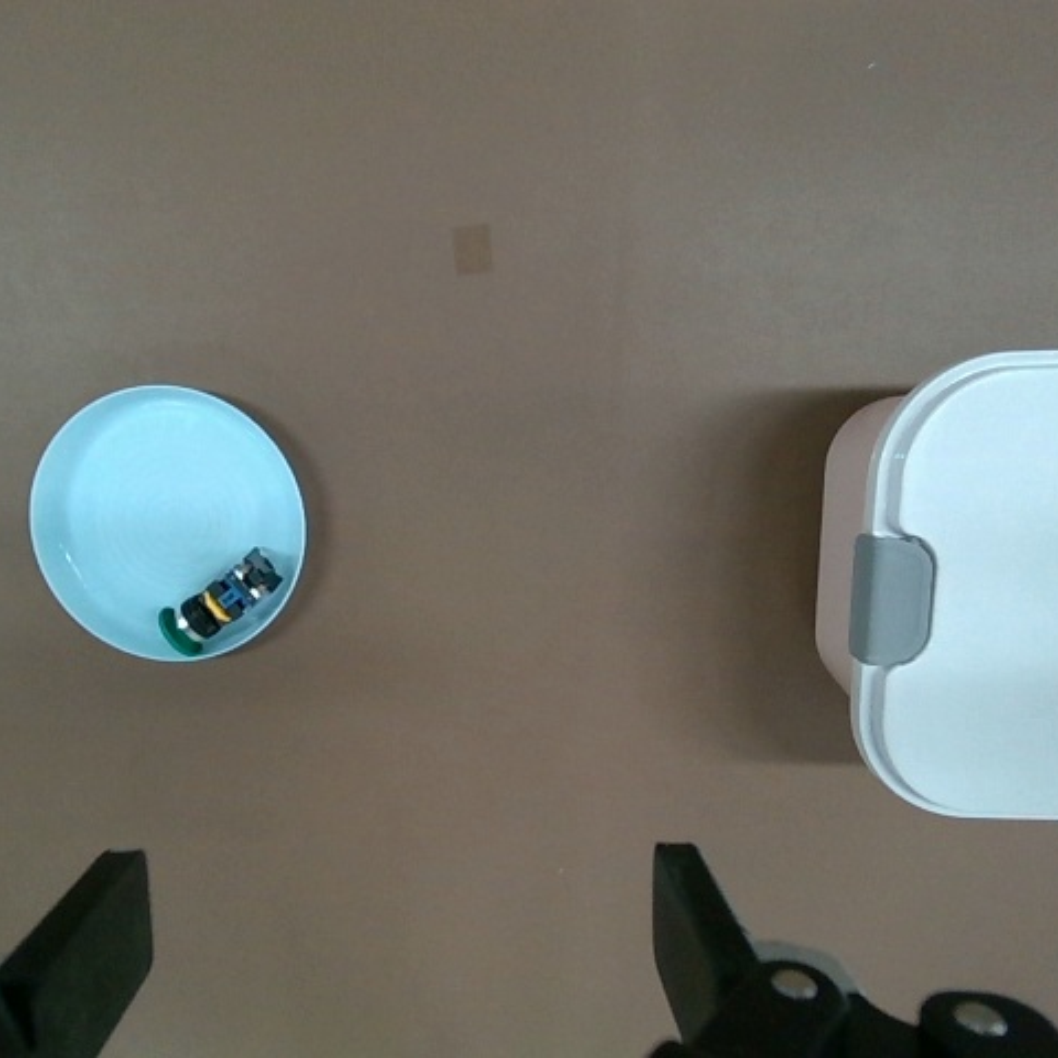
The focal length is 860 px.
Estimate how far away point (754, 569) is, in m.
0.572
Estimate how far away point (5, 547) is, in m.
0.590
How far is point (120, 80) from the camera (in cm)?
53.6
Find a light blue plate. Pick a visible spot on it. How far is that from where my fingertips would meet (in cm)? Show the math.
Where the fingertips would meet: at (407, 861), depth ~ 16.4 cm
Light blue plate: at (157, 486), depth ~ 57.7 cm
Ahead = object depth - fingertip depth = 57.7 - 16.4 = 41.3 cm
Right of the fingertips ~ -19.5 cm
Down from the fingertips ~ -9.8 cm
Straight-line distance = sqrt(ahead**2 + right**2 + down**2) = sqrt(41.3**2 + (-19.5)**2 + (-9.8)**2) = 46.7 cm
